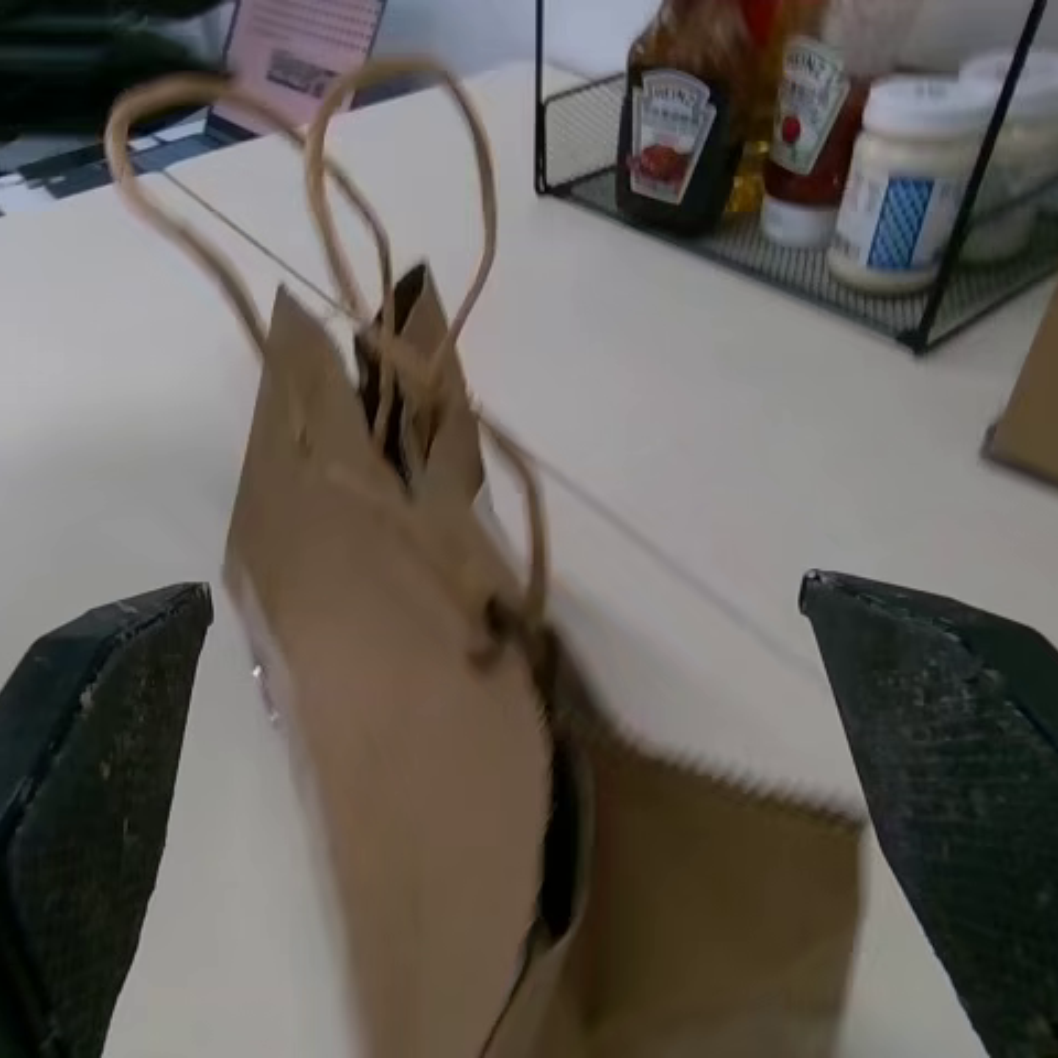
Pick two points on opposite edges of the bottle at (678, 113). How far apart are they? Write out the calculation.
Actual span ≈ 7.4 cm
Endpoints: (621, 105), (746, 123)
Span in pixels = √((746 − 621)² + (123 − 105)²) = 126 px
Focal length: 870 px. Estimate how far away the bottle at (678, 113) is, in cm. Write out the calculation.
Distance from the camera = focal length × actual span ÷ span in pixels = 870 × 7.4 ÷ 126 = 51.1 cm
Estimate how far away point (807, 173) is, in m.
0.494
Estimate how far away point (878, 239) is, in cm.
45.0
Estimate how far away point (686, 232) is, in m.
0.540
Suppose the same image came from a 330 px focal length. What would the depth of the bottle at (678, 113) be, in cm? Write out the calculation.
Distance from the camera = focal length × actual span ÷ span in pixels = 330 × 7.4 ÷ 126 = 19.4 cm
